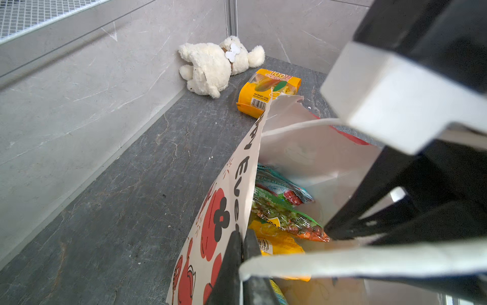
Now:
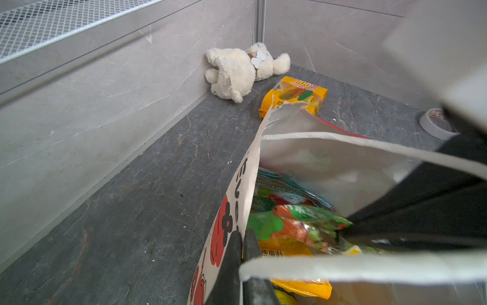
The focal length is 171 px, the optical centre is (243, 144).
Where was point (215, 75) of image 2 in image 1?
[190, 72]
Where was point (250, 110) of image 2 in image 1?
[228, 104]
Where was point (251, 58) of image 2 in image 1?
[225, 52]
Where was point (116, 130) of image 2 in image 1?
[88, 136]
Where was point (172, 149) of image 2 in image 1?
[151, 150]
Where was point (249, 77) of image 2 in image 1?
[225, 72]
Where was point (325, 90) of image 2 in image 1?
[298, 79]
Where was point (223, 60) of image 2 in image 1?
[197, 56]
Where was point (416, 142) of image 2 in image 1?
hidden
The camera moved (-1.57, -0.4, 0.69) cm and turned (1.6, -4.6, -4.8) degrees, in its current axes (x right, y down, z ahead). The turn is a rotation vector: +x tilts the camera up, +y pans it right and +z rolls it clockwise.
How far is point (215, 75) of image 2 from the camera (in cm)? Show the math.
Match in image 1: (190, 72)
Lens distortion: small, but non-square pixels can throw off triangulation
Estimated depth ≈ 55.3 cm
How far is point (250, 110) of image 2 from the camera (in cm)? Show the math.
Match in image 1: (228, 104)
Lens distortion: small
Without the rotation = (228, 104) rotated by (-1.6, 4.6, 4.8) degrees = (245, 109)
Parallax in x = 245 - 250 = -5 px, too small to triangulate
Estimated depth ≈ 53.4 cm
